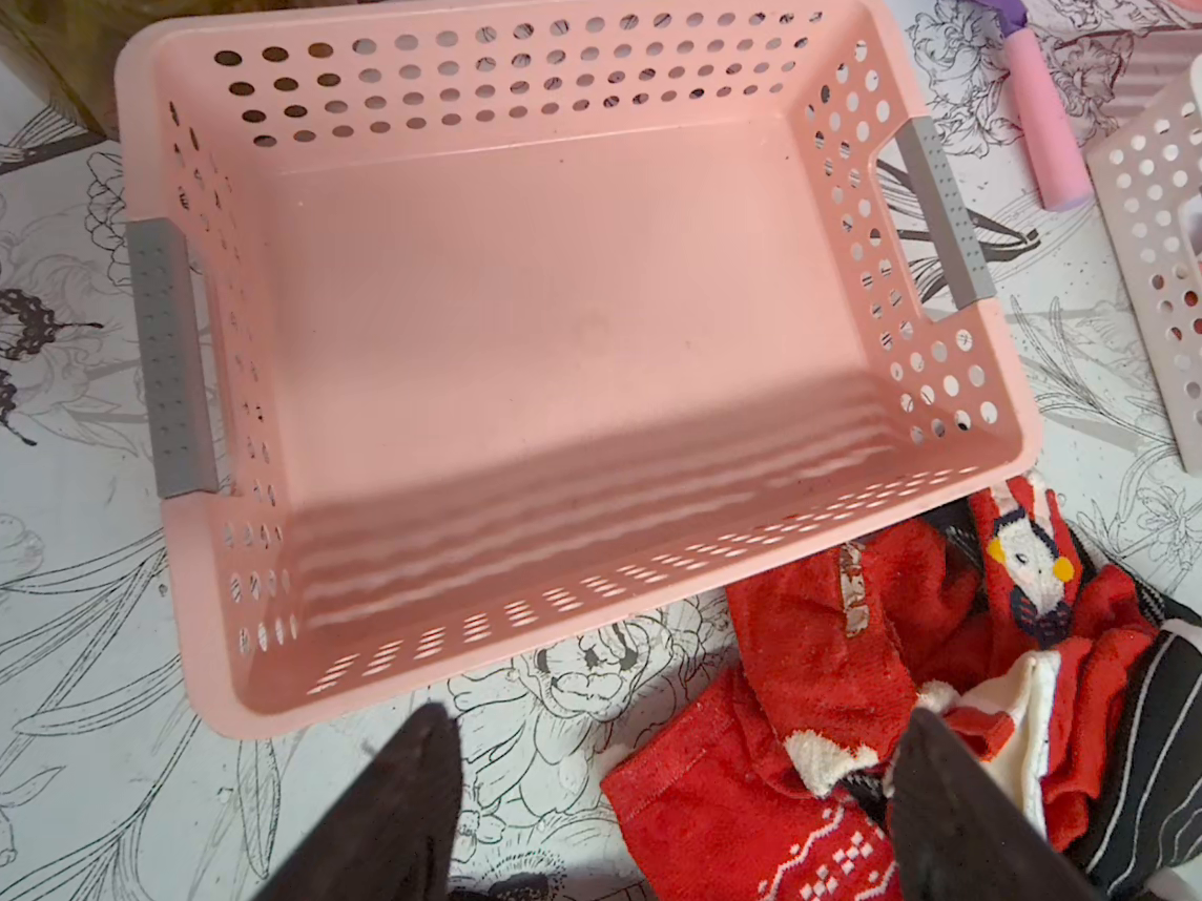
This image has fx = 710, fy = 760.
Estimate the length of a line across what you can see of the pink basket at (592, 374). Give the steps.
True size ≈ 29.3 cm
Opposite edges: (148, 403), (935, 142)
Size in pixels = √((935 − 148)² + (403 − 142)²) = 829 px
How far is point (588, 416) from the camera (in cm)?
31.1
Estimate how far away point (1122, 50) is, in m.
0.482
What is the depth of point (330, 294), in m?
0.297
